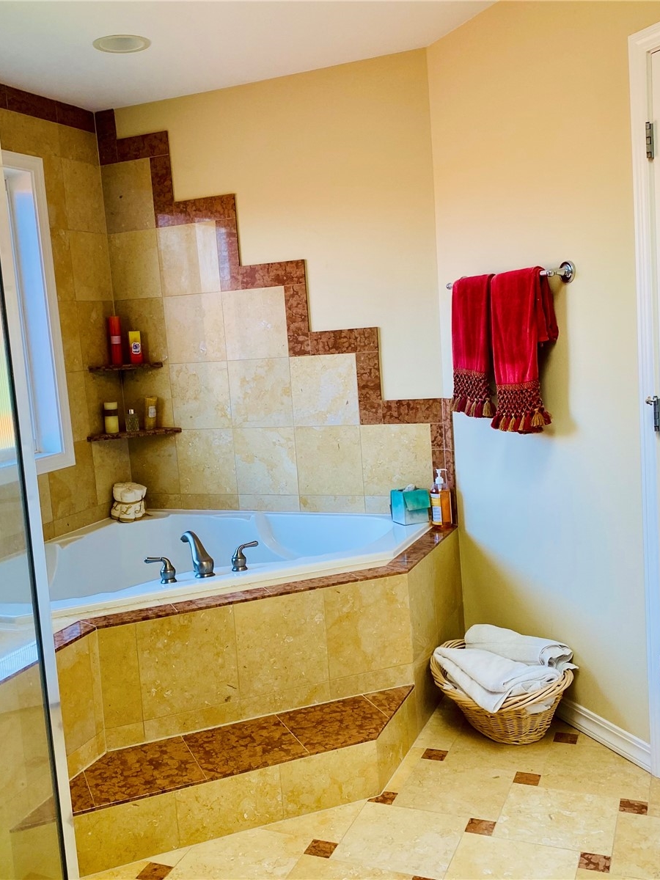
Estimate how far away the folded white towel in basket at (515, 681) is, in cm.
274.8
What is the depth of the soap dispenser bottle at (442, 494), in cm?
336.9
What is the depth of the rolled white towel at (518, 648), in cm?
292.0
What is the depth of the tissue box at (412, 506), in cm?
340.2
